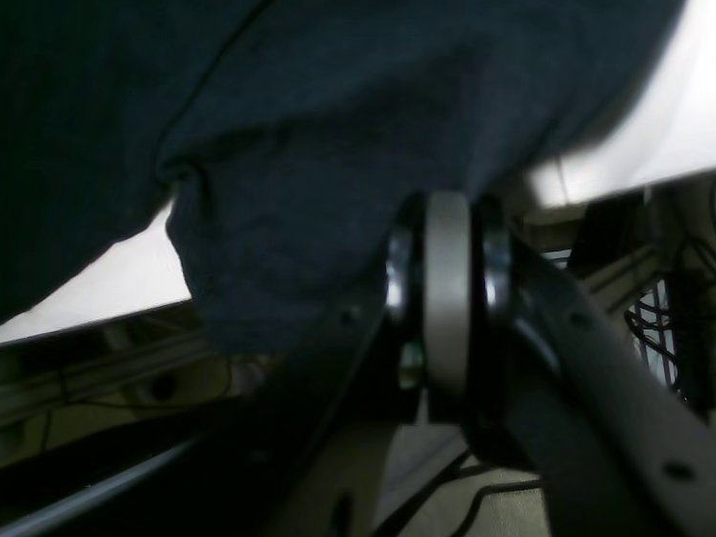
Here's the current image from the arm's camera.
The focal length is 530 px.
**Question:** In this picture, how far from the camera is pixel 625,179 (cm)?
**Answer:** 11.3 cm

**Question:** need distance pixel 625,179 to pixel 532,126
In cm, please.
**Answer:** 2.5 cm

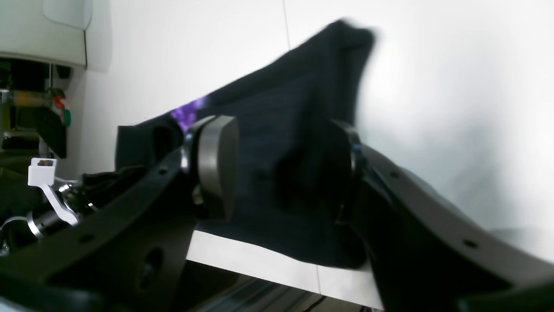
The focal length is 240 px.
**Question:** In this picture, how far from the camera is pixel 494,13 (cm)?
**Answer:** 14.2 cm

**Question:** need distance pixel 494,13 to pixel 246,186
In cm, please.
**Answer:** 23.9 cm

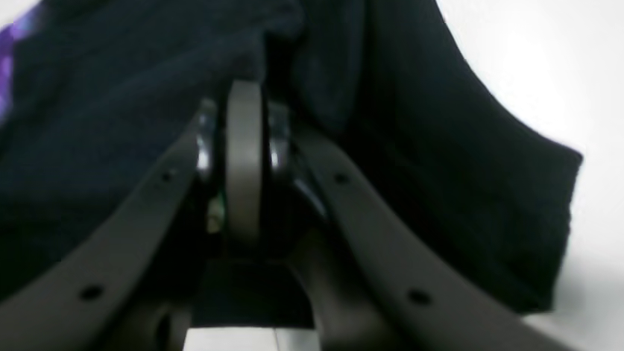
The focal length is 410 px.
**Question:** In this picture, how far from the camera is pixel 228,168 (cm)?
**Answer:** 9.2 cm

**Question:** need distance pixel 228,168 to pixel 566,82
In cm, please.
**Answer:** 11.7 cm

